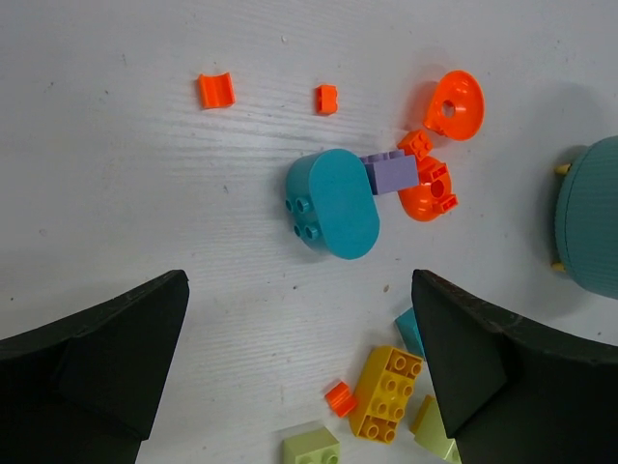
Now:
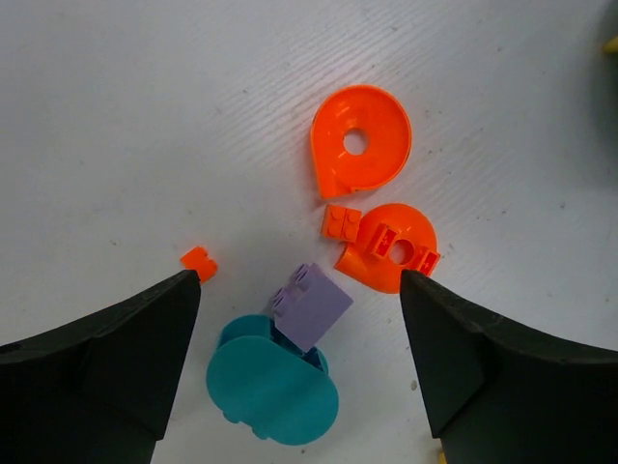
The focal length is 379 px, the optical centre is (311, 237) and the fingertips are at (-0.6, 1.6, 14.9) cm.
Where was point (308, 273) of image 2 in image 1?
[401, 150]
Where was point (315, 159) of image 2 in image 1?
[433, 100]
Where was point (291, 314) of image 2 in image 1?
[381, 164]
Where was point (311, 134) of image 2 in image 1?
[438, 84]
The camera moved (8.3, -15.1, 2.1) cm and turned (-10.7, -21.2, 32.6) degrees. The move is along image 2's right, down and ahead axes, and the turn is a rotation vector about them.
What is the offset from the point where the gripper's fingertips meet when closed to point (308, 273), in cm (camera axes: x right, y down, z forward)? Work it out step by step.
Same point in image 1: (401, 150)
Lens distortion: small
With the camera's turn undone = (401, 150) rotated by (10.7, 21.2, -32.6) degrees = (473, -34)
Disparity in y = -34 − 273 = -307 px
Pixels from centre = -34 − 237 = -271 px
Depth = (focal length × move down − pixels from centre × move ahead) ÷ disparity = (379 × (-15.1) − (-271) × 2.1) ÷ (-307) = (-5722.9 − (-569.1)) ÷ (-307) = -5153.8 ÷ (-307) = 16.8 cm
Right of the camera = (x − centre x) × depth ÷ focal length = (308 − 311) × 16.8 ÷ 379 = -0.1 cm
Down from the camera = (y − centre y) × depth ÷ focal length = (273 − 237) × 16.8 ÷ 379 = 1.6 cm
Offset = (right, down, depth) − fingertips = (-0.1, 1.6, 16.8) − (-0.6, 1.6, 14.9) = (0.5, 0.0, 1.9) cm
Between the fingers? maybe
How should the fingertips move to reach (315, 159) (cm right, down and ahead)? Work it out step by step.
Same point in image 1: (433, 100)
Lens distortion: small
With the camera's turn undone = (433, 100) rotated by (10.7, 21.2, -32.6) degrees = (479, -124)
Disparity in y = -124 − 159 = -283 px
Pixels from centre = -124 − 237 = -361 px
Depth = (focal length × move down − pixels from centre × move ahead) ÷ disparity = (379 × (-15.1) − (-361) × 2.1) ÷ (-283) = (-5722.9 − (-758.1)) ÷ (-283) = -4964.8 ÷ (-283) = 17.5 cm
Right of the camera = (x − centre x) × depth ÷ focal length = (315 − 311) × 17.5 ÷ 379 = 0.2 cm
Down from the camera = (y − centre y) × depth ÷ focal length = (159 − 237) × 17.5 ÷ 379 = -3.6 cm
Offset = (right, down, depth) − fingertips = (0.2, -3.6, 17.5) − (-0.6, 1.6, 14.9) = (0.8, -5.2, 2.6) cm
Between the fingers? no
